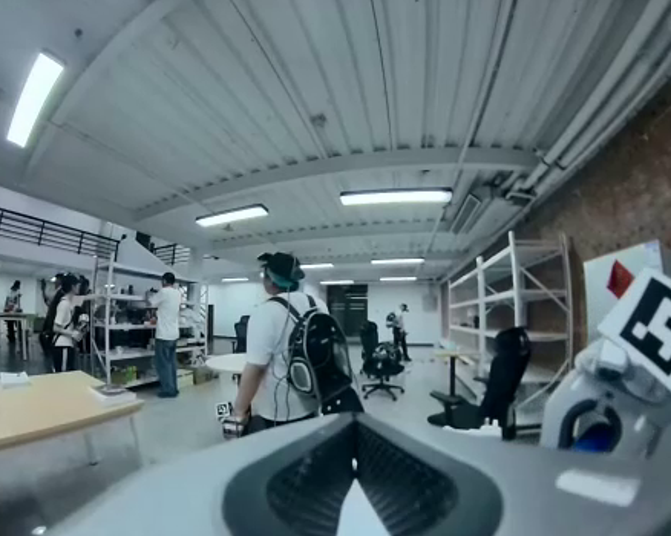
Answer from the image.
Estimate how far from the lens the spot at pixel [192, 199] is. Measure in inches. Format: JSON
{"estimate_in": 104.8}
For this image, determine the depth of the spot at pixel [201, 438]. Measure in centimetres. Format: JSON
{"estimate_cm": 161.1}
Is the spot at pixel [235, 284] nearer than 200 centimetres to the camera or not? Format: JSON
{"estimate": false}
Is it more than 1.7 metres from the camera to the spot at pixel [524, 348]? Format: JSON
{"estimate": false}
